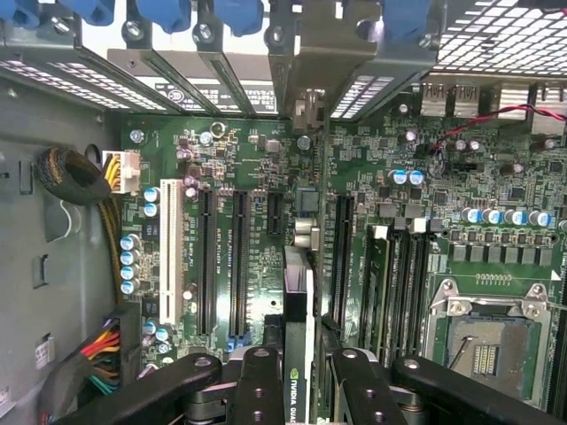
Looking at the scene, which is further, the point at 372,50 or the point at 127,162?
the point at 127,162

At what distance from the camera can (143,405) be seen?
0.260 feet

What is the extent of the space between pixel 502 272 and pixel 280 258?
13.8cm

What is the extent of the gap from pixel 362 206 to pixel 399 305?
66 millimetres

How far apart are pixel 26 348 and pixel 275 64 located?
0.160 metres

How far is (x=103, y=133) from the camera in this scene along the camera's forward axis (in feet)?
0.666

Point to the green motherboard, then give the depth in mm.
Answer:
(257, 150), 210 mm

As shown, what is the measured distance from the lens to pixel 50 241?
16.5 cm

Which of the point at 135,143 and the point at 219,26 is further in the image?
the point at 135,143

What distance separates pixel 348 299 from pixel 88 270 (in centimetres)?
15.4

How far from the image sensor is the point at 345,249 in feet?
0.694

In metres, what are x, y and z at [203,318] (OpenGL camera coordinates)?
(-0.050, -0.064, -0.218)

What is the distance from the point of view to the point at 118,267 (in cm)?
21.6

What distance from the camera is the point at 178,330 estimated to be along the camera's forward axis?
222 millimetres

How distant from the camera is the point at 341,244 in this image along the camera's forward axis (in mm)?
212

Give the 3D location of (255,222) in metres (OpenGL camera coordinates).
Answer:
(-0.017, -0.004, -0.215)

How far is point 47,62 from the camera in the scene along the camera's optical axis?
0.370ft

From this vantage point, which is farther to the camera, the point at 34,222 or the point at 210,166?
the point at 210,166

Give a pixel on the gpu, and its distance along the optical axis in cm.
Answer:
(296,300), 12.9 cm
